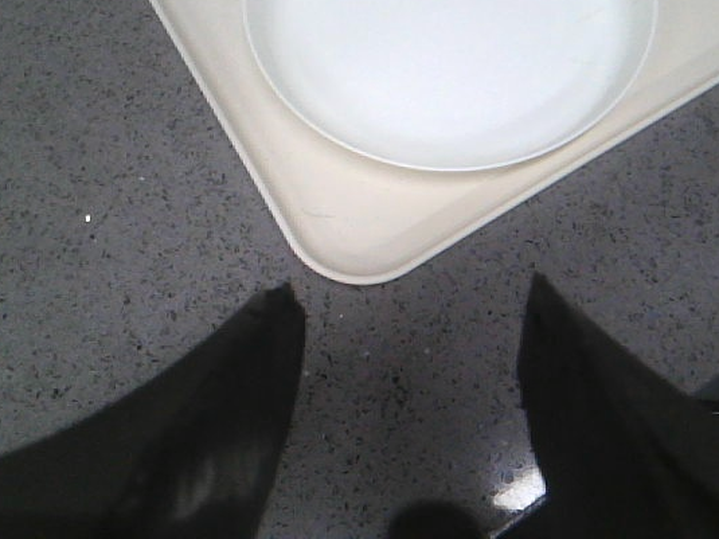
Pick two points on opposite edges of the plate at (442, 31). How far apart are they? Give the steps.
Actual span: about 18.0 cm
Edges: (246, 32), (652, 32)
Span in the image = 652 - 246 = 406 px
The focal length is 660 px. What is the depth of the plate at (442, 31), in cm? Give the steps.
Depth = focal length * actual span / span in the image = 660 * 18.0 / 406 = 29.3 cm
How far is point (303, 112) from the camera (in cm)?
28.4
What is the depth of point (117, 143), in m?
0.293
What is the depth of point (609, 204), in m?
0.277
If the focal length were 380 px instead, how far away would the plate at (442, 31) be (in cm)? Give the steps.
Depth = focal length * actual span / span in the image = 380 * 18.0 / 406 = 16.8 cm
